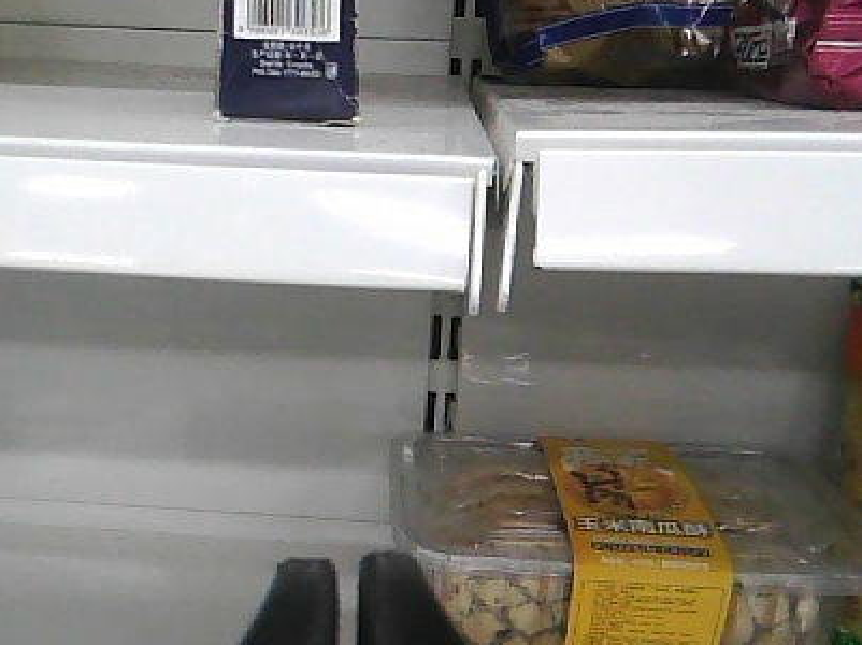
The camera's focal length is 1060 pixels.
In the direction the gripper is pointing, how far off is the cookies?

8.8 inches

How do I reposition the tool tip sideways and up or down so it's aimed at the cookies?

0.5 inches to the left, 2.2 inches up

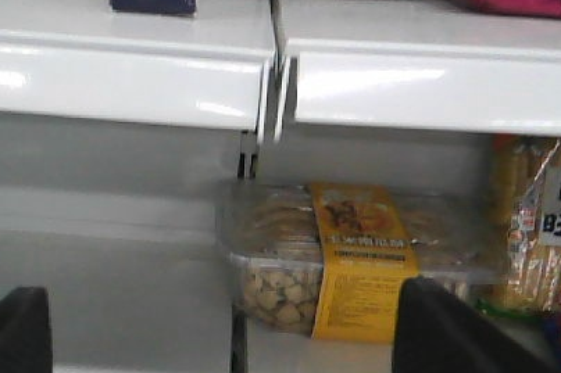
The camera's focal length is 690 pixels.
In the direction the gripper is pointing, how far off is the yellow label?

14.4 inches

